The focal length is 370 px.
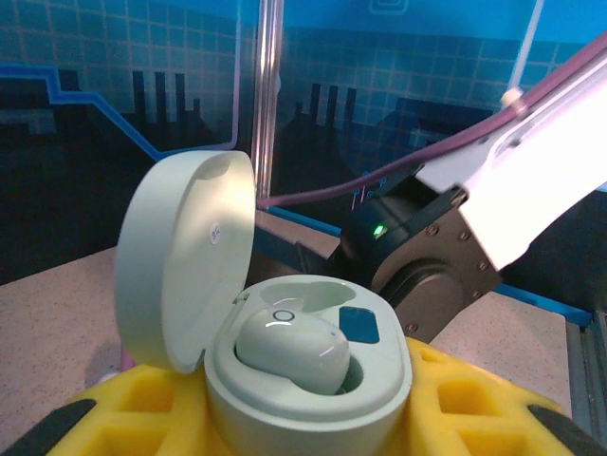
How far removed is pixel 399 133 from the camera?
0.729 meters

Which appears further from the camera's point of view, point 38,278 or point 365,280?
point 38,278

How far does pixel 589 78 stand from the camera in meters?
0.177

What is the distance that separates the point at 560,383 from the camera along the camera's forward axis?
453 mm

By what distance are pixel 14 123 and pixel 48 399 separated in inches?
14.06

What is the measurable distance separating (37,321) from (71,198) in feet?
0.661

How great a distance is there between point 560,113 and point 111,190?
2.101ft

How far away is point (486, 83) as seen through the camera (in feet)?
2.055

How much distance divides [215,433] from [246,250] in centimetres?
5.0

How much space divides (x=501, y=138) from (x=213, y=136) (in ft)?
2.252

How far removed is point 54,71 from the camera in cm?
50.8

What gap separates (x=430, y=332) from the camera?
0.590 ft

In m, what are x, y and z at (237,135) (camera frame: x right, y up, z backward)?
(-0.151, 0.211, -0.847)

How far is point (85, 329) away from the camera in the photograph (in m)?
0.459

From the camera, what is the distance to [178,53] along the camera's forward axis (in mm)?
661

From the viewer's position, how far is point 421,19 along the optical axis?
2.143 ft

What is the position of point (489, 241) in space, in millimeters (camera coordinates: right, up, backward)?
(93, -7, -183)

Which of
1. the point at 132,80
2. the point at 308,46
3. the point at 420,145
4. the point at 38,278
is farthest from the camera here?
the point at 308,46

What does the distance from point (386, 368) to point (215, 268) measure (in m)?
0.047

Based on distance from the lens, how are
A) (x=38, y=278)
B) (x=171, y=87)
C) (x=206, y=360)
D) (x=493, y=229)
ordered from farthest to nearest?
(x=171, y=87) > (x=38, y=278) > (x=493, y=229) > (x=206, y=360)

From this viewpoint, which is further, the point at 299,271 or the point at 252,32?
the point at 252,32

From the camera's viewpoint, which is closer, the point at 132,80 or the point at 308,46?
the point at 132,80

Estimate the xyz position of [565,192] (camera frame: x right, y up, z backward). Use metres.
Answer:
(0.131, 0.018, -0.182)
